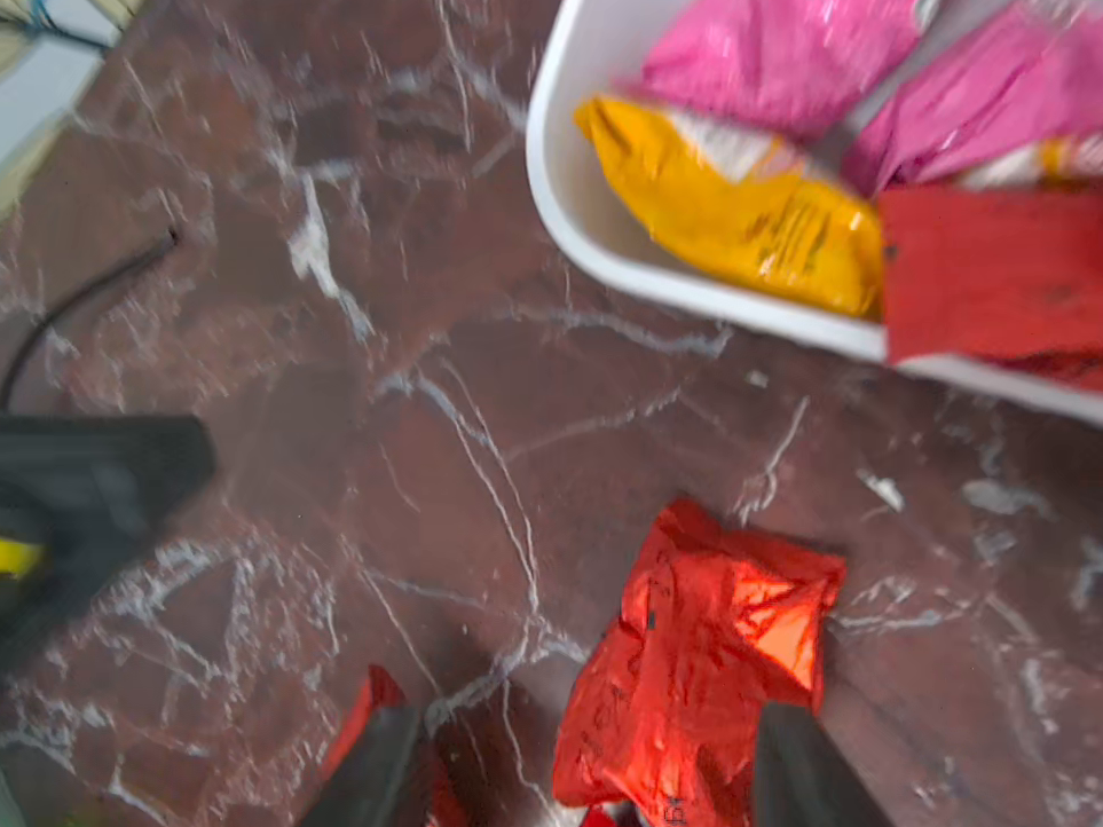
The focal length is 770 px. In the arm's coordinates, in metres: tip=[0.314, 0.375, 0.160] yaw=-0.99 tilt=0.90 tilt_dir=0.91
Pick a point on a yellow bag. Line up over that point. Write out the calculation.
Yellow bag: at (730, 195)
Spot straight below the gripper: (764, 681)
Gap right in the picture ~ 0.005 m (as if seen from straight overhead; perspective puts the point's pixel left of the landing spot)
Gap up in the picture ~ 0.117 m
Picture right, in the arm's axes = (cos(yaw), sin(yaw)) = (cos(-0.99), sin(-0.99)) = (0.549, -0.836)
Picture up, in the arm's axes = (-sin(yaw), cos(yaw)) = (0.836, 0.549)
Move = gap right * picture right + gap up * picture up = 0.005 * (0.549, -0.836) + 0.117 * (0.836, 0.549) = (0.101, 0.060) m
Goal = tip + move = (0.314, 0.375) + (0.101, 0.060) = (0.415, 0.435) m
Length of the move = sqrt(0.101**2 + 0.060**2) = 0.117 m
Already lined up (within 0.02 m)? 0.117 >= 0.02, so no
